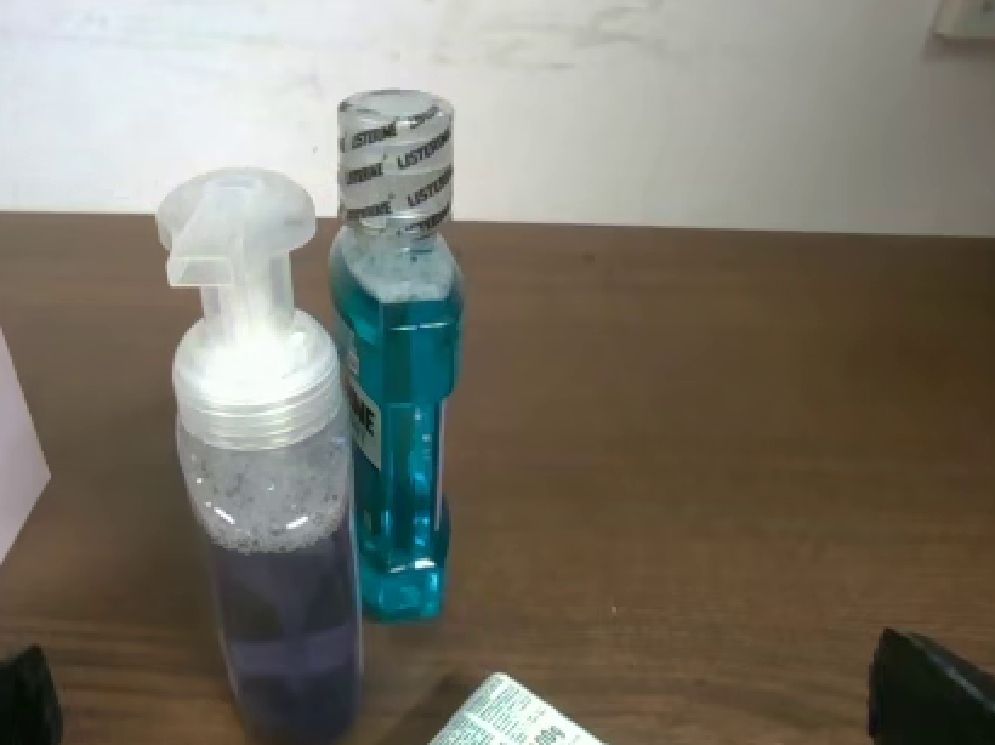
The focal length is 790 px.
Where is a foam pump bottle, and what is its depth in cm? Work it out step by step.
Position in the image: (263, 442)
Endpoints: (182, 468), (349, 452)
Span in the image = √((349 − 182)² + (468 − 452)²) = 168 px
True span ≈ 4.1 cm
Depth = focal length × true span ÷ span in the image = 790 × 4.1 ÷ 168 = 19.3 cm
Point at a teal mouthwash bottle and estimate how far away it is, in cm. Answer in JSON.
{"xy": [394, 260], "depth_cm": 21.5}
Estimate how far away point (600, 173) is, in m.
0.584
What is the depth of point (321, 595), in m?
0.207
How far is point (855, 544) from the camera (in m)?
0.326
